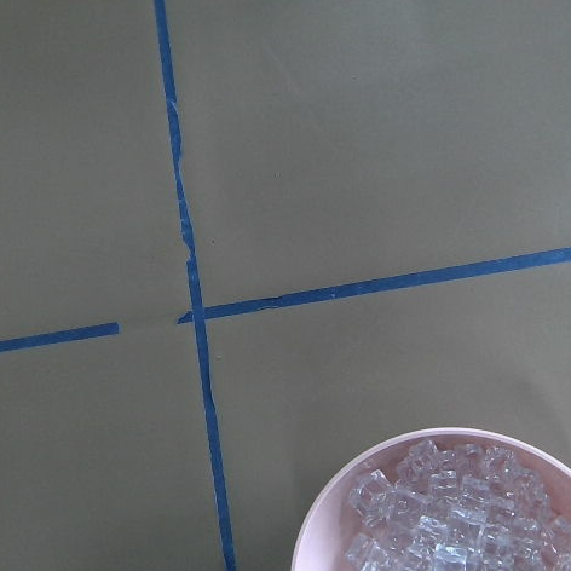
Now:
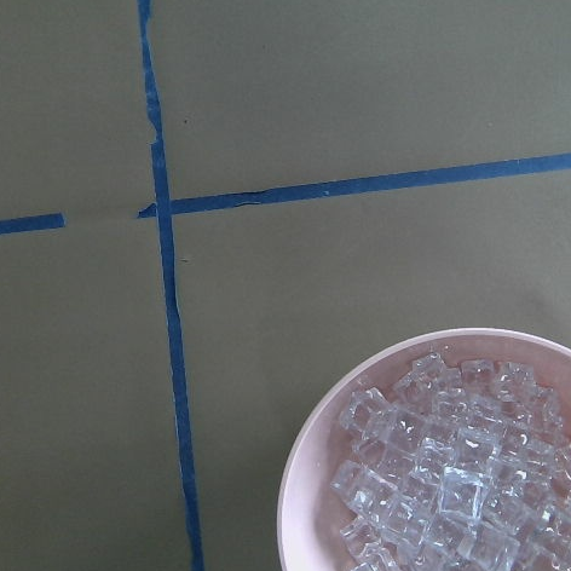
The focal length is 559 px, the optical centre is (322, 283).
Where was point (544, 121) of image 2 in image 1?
[521, 224]
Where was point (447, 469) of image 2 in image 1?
[437, 548]
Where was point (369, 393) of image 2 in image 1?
[374, 475]
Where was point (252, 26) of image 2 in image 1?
[264, 158]
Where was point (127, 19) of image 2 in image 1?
[163, 160]
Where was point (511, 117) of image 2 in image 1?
[490, 223]
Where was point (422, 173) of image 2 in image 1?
[414, 275]
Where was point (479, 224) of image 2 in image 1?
[468, 318]
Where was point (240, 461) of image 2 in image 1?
[270, 532]
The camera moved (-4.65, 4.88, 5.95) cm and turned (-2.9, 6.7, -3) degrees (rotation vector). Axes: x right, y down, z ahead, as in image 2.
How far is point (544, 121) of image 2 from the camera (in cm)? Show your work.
In image 1: (521, 224)
Lens distortion: small
With the camera's turn undone = (521, 224) rotated by (2.9, -6.7, 3) degrees = (454, 206)
Disparity in x = 454 - 544 = -90 px
Pixels from centre = 454 - 322 = 132 px
Depth = (focal length * move right - pixels from centre * move ahead) / disparity = (559 * (-4.65) - 132 * 5.95) / (-90) = (-2599.35 - 785.4) / (-90) = -3384.75 / (-90) = 37.6 cm
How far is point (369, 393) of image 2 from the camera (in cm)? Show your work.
In image 1: (374, 475)
Lens distortion: small
With the camera's turn undone = (374, 475) rotated by (2.9, -6.7, 3) degrees = (299, 444)
Disparity in x = 299 - 369 = -70 px
Pixels from centre = 299 - 322 = -23 px
Depth = (focal length * move right - pixels from centre * move ahead) / disparity = (559 * (-4.65) - (-23) * 5.95) / (-70) = (-2599.35 - (-136.85)) / (-70) = -2462.5 / (-70) = 35.2 cm
